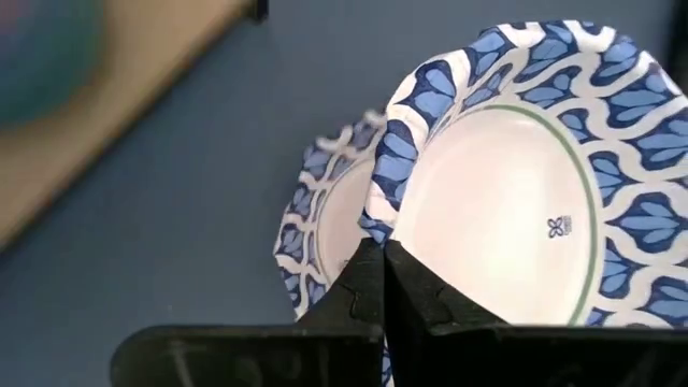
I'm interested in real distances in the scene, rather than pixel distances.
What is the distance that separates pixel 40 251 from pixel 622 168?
13.54 inches

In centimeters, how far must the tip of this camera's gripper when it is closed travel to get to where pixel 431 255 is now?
5.4

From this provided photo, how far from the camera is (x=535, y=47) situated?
132mm

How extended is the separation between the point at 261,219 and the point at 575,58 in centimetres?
21.1

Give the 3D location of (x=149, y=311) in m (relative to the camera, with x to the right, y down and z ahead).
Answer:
(-0.136, 0.081, 0.239)

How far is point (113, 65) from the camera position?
203 mm

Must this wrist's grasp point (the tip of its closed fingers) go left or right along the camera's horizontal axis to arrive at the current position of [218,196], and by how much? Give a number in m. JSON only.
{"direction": "left", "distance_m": 0.104}

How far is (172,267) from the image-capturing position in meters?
0.244

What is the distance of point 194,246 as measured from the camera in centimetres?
24.9

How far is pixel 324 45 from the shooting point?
0.282 m

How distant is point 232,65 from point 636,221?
271mm

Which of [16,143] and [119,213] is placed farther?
[119,213]

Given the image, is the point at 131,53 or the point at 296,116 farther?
the point at 296,116

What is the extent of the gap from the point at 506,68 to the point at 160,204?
9.11 inches

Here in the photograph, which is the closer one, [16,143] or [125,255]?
[16,143]

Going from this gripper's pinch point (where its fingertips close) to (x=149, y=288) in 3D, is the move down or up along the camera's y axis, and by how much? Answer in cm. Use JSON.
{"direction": "down", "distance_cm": 4.7}

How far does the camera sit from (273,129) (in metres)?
0.268

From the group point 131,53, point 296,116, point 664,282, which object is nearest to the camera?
point 664,282

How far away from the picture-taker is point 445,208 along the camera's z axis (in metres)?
0.157

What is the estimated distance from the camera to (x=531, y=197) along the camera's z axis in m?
0.171

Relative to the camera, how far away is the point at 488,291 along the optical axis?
0.166 metres

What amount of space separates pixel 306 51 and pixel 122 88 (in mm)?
137

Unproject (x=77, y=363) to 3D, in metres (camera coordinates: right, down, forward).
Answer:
(-0.177, 0.112, 0.227)

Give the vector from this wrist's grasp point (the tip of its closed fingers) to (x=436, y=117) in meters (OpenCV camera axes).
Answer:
(0.021, -0.045, 0.010)

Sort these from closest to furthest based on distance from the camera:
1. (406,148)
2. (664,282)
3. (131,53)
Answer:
(406,148) < (664,282) < (131,53)

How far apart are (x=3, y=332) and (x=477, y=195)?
11.79 inches

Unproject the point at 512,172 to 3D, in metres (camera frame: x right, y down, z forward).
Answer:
(0.081, -0.011, 0.167)
